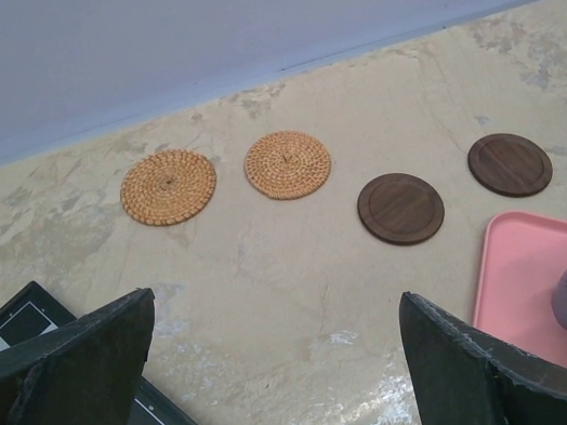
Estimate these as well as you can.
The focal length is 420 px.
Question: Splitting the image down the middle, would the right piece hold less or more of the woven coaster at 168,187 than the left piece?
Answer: less

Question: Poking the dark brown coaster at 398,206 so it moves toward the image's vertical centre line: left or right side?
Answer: right

